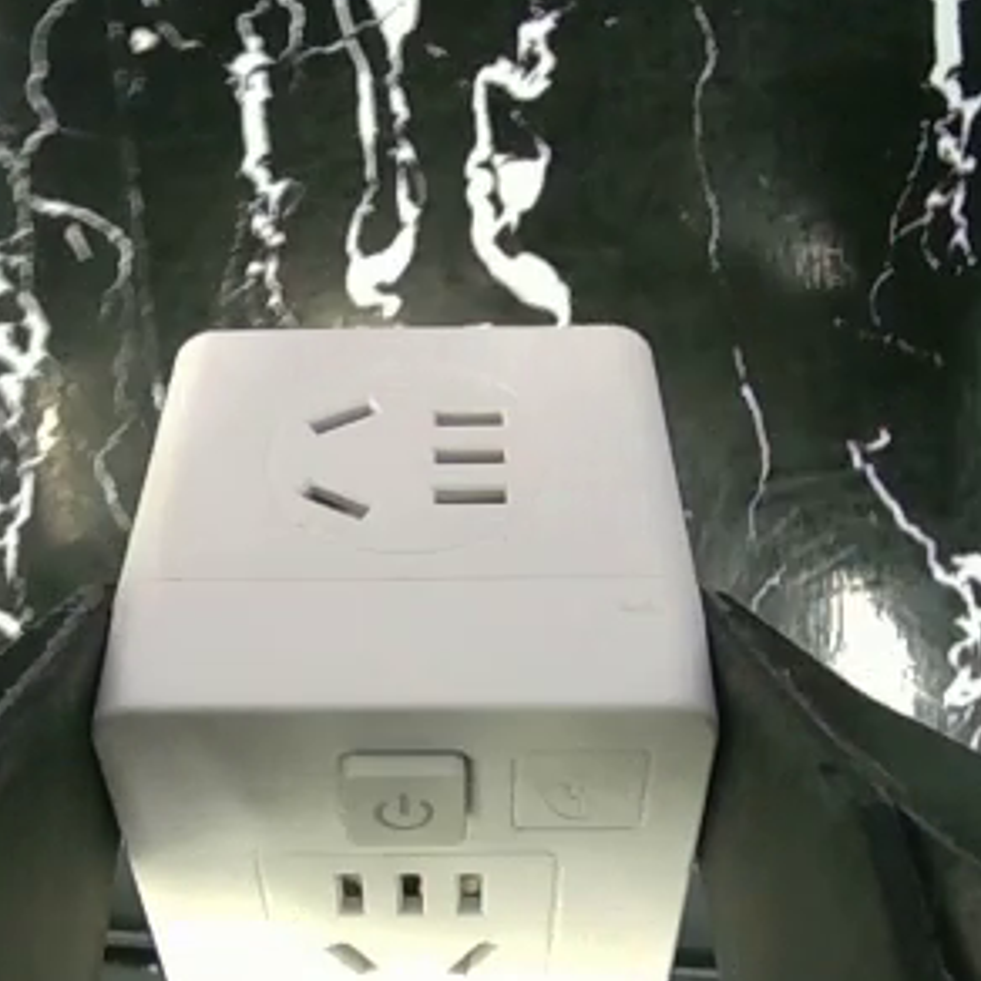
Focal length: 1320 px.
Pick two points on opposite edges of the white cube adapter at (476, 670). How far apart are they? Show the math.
Actual span: about 5.7 cm
Edges: (105, 670), (710, 670)
Span in pixels = 710 - 105 = 605 px
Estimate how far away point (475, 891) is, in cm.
13.8
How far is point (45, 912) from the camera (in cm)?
11.0
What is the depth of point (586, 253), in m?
0.362
